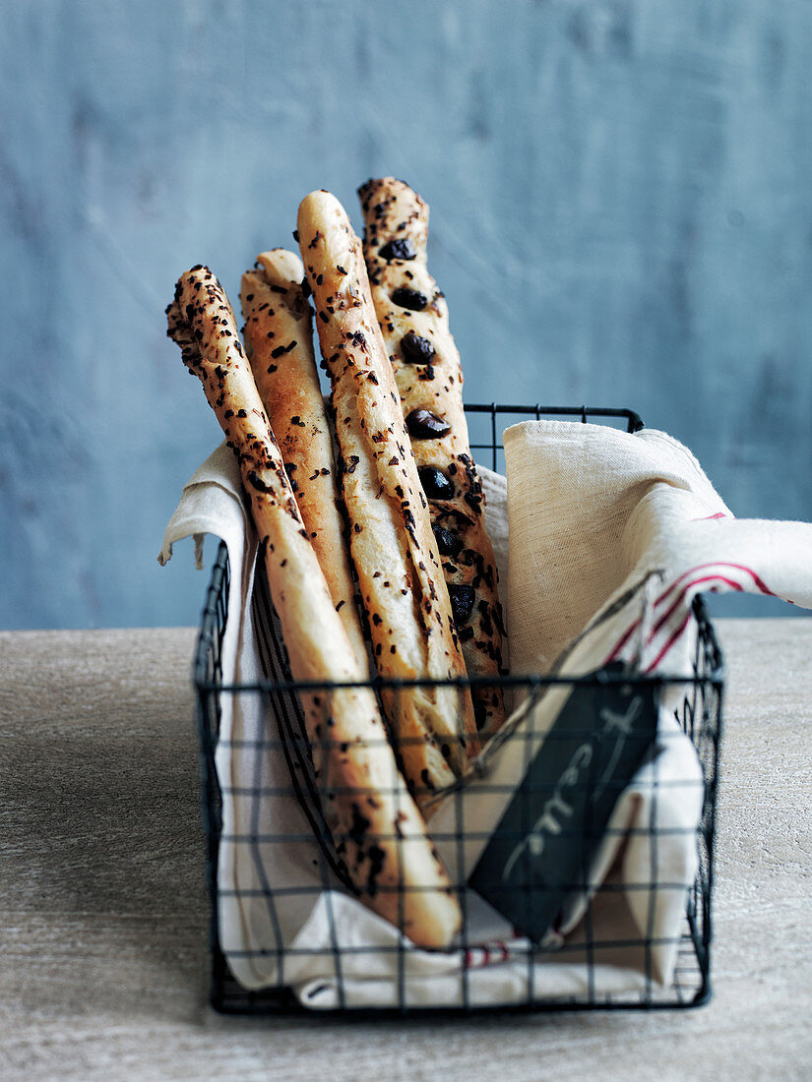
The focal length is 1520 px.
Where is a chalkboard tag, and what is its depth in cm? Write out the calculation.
Pixel: (565, 803)
Edge pixels: (507, 918), (632, 678)
Size in the image = √((632 - 507)² + (918 - 678)²) = 271 px
True size ≈ 10.8 cm
Depth = focal length · true size / size in the image = 1520 · 10.8 / 271 = 60.6 cm
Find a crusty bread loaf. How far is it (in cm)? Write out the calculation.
Pixel: (318, 645)
Edge pixels: (188, 271), (421, 942)
Size in the image = √((421 - 188)² + (942 - 271)²) = 710 px
True size ≈ 30.9 cm
Depth = focal length · true size / size in the image = 1520 · 30.9 / 710 = 66.2 cm
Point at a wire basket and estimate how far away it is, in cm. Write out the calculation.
Pixel: (520, 894)
Edge pixels: (204, 799), (711, 859)
Size in the image = √((711 - 204)² + (859 - 799)²) = 511 px
True size ≈ 20.7 cm
Depth = focal length · true size / size in the image = 1520 · 20.7 / 511 = 61.6 cm
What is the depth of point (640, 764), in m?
0.604
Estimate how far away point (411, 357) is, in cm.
85.7
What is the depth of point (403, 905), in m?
0.608
